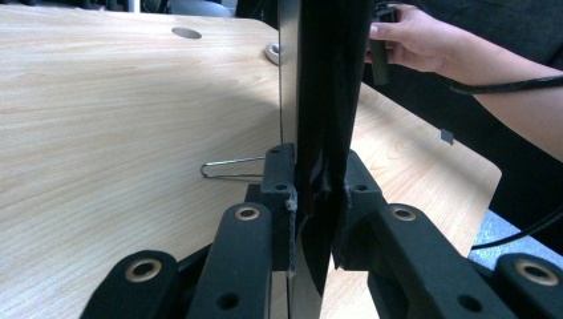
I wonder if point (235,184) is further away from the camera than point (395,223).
yes
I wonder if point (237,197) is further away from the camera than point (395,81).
no
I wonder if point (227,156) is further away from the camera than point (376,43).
no
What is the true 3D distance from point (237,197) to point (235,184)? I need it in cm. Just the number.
1.6
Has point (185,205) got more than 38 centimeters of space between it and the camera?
no
